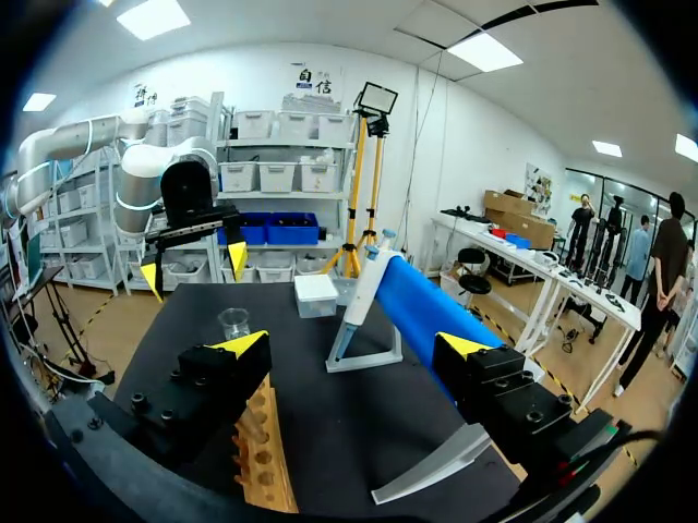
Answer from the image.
camera-to-blue bar at (x=429, y=313) distance - 0.22 m
lens-to-spot at (x=366, y=146) distance - 2.21 m
the spot at (x=398, y=381) camera range - 0.40 m
viewer distance to the spot at (x=266, y=149) - 1.87 m
the spot at (x=338, y=183) depth value - 2.22 m
depth at the spot at (x=283, y=102) - 1.84 m
